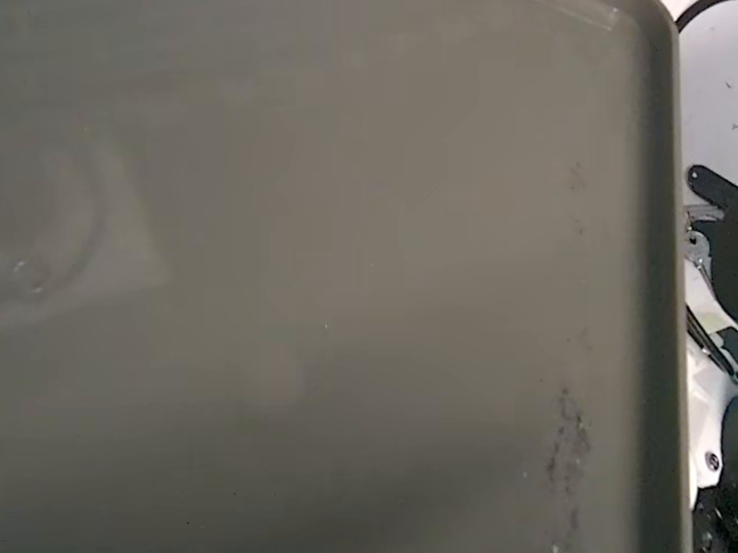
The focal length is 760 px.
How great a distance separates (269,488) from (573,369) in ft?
0.18

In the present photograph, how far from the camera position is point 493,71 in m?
0.15

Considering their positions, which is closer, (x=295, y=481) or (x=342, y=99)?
(x=295, y=481)

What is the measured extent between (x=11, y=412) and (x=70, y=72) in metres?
0.05

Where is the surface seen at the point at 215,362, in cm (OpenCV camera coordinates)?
(-2.1, 1.2, 11.9)

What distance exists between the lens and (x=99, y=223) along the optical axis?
122 mm

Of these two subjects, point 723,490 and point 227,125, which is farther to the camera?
point 723,490

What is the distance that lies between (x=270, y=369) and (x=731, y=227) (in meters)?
0.12

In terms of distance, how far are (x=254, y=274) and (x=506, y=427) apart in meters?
0.05

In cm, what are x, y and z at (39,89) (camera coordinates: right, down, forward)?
(-5.0, -2.8, 12.7)

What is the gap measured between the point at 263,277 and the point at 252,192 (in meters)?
0.01

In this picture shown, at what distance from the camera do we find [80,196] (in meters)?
0.12

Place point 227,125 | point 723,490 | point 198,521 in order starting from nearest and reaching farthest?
point 198,521, point 227,125, point 723,490

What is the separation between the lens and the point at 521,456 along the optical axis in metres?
0.13

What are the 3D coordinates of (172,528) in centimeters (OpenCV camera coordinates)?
(-2.5, 3.1, 11.1)

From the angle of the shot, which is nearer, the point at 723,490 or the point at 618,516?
the point at 618,516

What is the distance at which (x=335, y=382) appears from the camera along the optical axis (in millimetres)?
122

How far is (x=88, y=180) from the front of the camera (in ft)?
0.41

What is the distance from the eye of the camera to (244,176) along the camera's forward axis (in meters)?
0.13

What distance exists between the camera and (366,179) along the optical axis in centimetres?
13.6

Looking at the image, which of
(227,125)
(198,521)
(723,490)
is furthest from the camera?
(723,490)

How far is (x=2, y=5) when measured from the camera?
131mm

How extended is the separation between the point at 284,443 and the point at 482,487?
32mm
